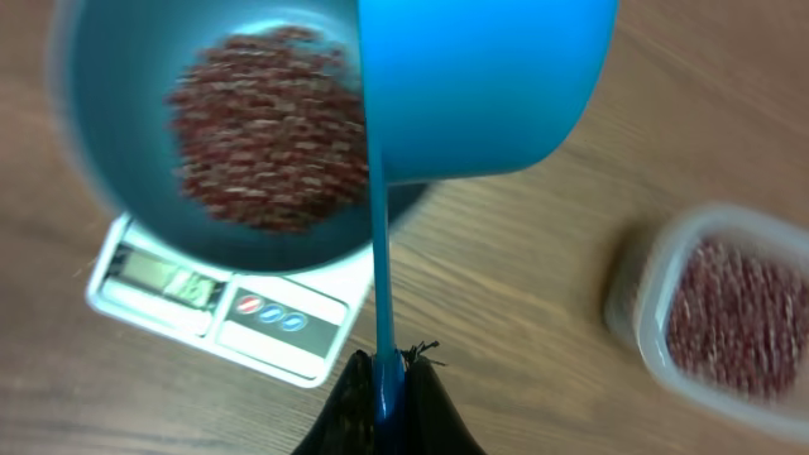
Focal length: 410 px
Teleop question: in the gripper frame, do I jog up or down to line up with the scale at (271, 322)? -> down
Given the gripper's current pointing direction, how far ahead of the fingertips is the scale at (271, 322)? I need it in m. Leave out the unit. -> 0.133
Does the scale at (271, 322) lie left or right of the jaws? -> left
